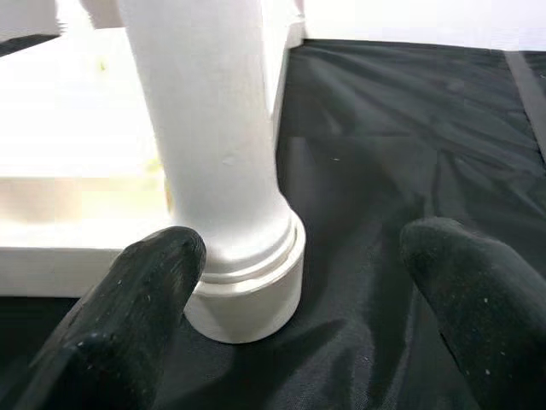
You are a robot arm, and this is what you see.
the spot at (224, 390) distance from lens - 12.9 cm
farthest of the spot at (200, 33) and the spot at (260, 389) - the spot at (260, 389)
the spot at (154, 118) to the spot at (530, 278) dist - 9.5 cm
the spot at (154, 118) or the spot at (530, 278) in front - the spot at (530, 278)
